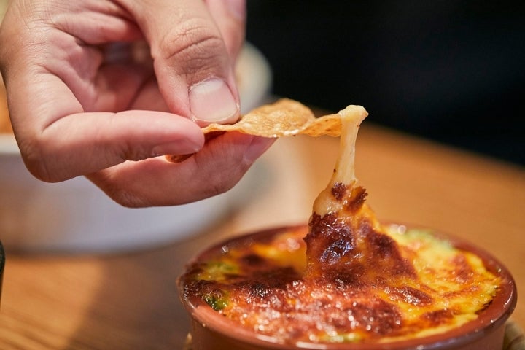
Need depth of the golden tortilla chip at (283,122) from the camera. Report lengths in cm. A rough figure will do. 32
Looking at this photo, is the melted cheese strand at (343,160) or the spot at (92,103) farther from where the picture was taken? spot at (92,103)
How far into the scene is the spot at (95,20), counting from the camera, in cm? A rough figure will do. 35
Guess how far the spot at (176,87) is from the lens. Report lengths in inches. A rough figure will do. 13
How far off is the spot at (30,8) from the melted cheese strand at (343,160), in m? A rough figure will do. 0.11
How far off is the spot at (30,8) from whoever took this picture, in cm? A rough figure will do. 32
